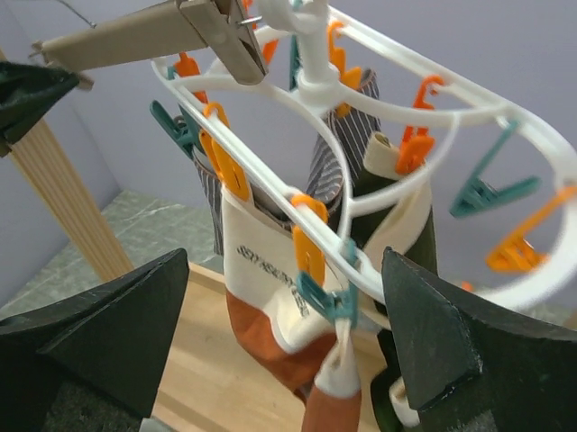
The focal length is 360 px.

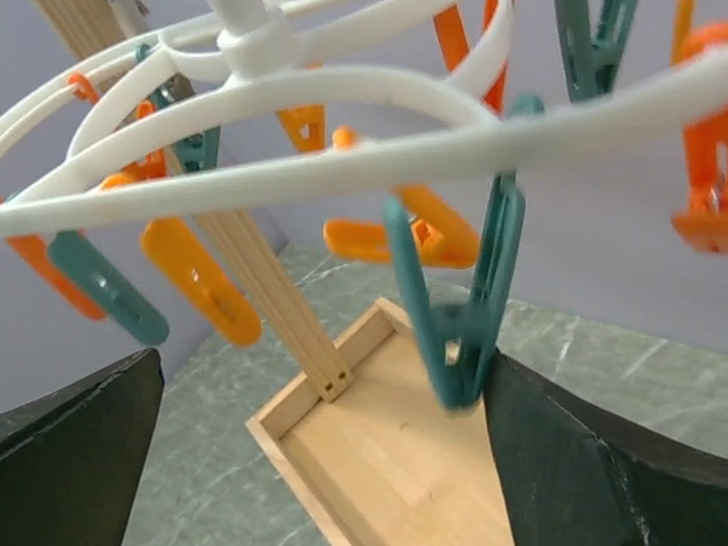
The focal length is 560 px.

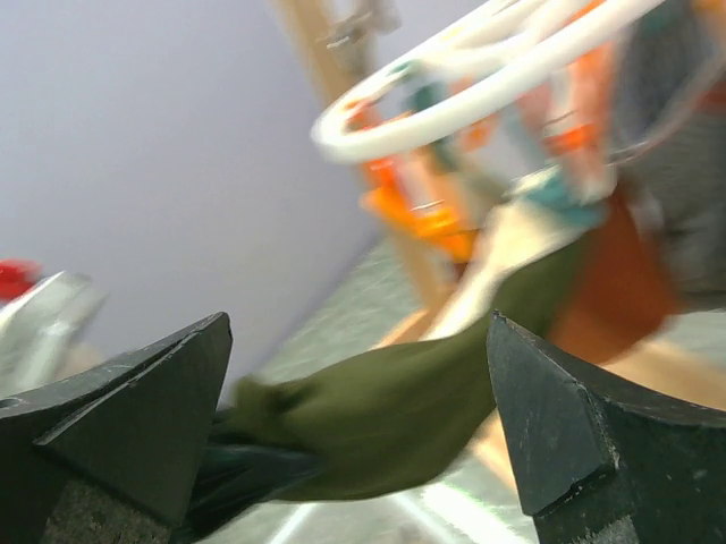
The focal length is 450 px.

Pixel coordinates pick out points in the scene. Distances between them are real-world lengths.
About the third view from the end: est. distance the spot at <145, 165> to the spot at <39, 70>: 21.1 inches.
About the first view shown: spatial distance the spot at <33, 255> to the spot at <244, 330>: 27.4 inches.
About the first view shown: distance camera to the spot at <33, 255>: 29.9 inches.
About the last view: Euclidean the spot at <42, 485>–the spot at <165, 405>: 1.5 inches.
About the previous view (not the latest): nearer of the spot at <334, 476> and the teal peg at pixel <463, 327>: The teal peg at pixel <463, 327>.
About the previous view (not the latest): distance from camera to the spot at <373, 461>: 24.4 inches.
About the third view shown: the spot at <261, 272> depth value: 34.4 inches.
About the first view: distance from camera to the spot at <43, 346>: 2.6 inches.
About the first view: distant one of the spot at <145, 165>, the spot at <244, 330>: The spot at <145, 165>.
